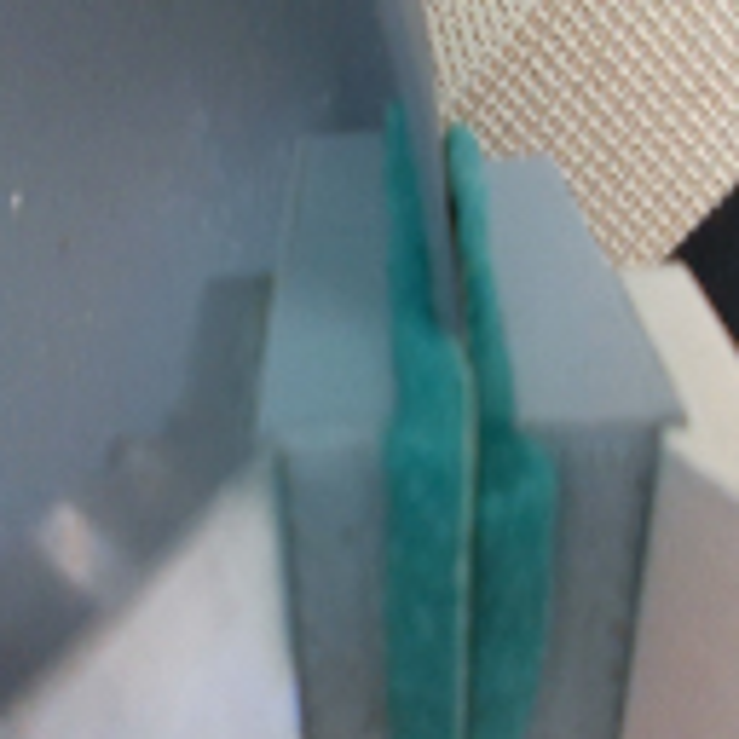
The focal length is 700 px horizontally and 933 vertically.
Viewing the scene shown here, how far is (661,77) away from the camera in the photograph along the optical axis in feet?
0.40

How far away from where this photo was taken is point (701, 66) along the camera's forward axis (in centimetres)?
12.0

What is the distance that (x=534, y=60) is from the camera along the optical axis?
12.0cm

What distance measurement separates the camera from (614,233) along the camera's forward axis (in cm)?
12.9

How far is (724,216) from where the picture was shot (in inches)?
5.18

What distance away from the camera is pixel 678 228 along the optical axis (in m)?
0.13

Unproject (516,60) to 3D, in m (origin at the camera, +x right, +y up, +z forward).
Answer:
(0.025, 0.040, 0.121)

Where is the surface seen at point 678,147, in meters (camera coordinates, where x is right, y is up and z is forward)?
(0.054, 0.030, 0.124)

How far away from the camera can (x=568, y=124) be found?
121 millimetres

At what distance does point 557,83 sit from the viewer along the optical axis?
4.74 inches

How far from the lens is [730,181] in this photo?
0.414 feet

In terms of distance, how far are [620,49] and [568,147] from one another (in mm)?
14

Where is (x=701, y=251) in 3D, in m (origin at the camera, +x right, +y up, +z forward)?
(0.063, 0.018, 0.134)
